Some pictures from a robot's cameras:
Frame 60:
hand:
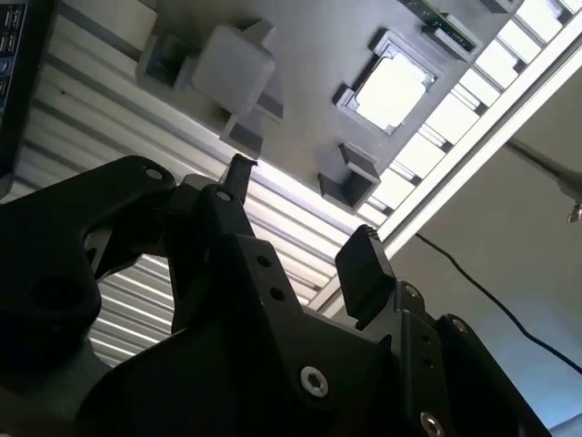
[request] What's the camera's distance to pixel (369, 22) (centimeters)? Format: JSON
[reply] {"result_cm": 26}
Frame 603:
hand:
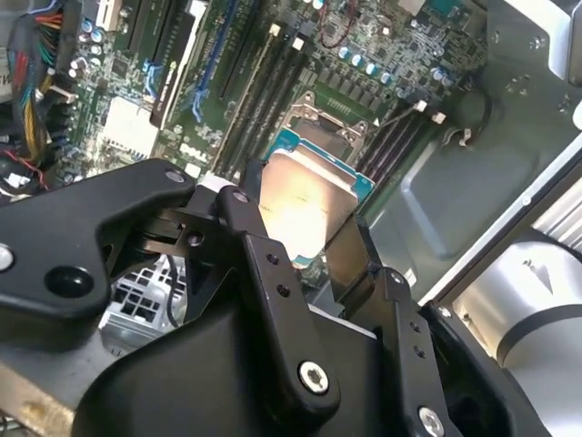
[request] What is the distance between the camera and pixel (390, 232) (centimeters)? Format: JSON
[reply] {"result_cm": 34}
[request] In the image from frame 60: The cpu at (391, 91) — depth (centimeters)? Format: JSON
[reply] {"result_cm": 27}
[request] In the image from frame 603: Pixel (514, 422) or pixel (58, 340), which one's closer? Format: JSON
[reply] {"result": "pixel (58, 340)"}
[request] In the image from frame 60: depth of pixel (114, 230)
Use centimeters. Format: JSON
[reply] {"result_cm": 9}
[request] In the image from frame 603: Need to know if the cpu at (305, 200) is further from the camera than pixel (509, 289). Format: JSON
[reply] {"result": false}
